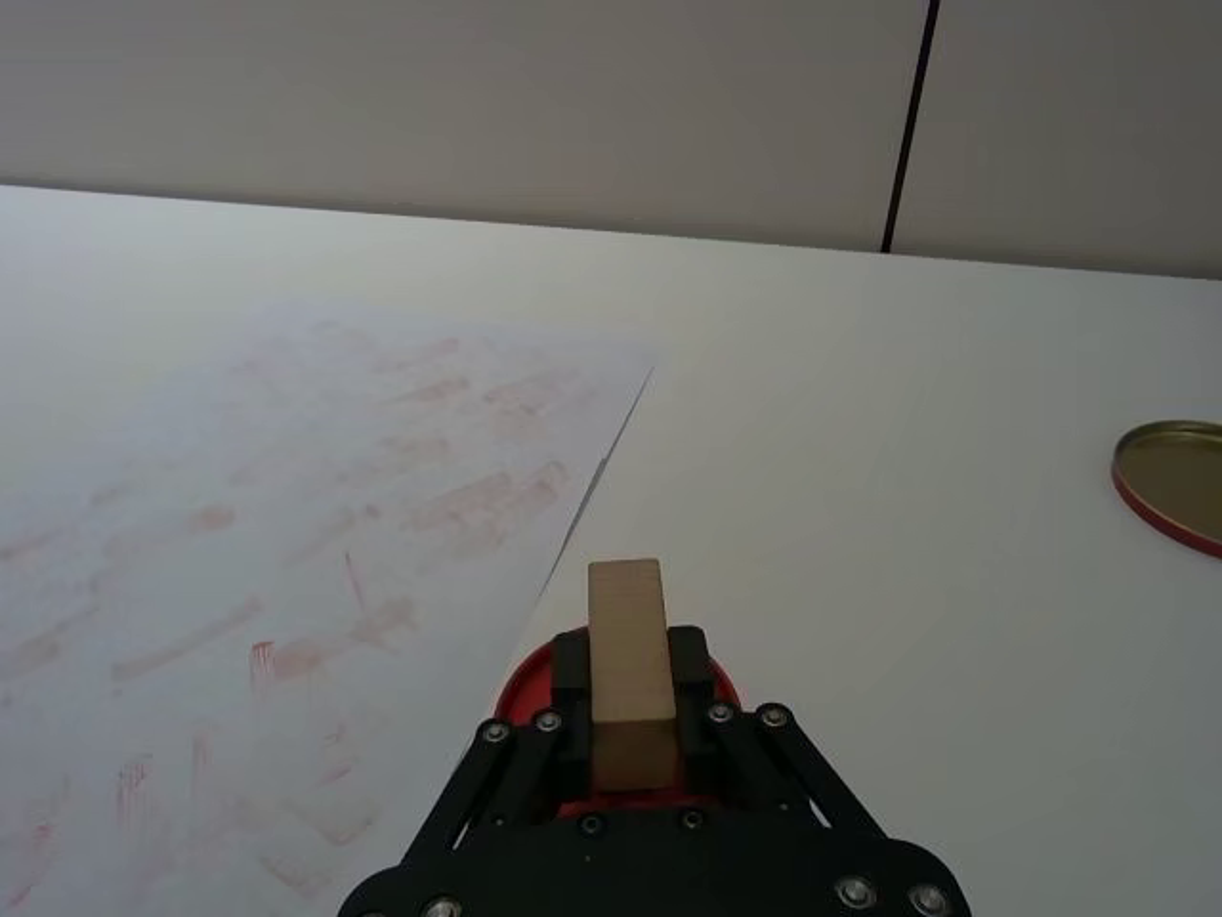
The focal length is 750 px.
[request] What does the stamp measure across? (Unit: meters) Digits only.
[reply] 0.018
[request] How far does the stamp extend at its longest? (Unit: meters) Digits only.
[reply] 0.051
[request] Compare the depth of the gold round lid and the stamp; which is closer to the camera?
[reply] stamp
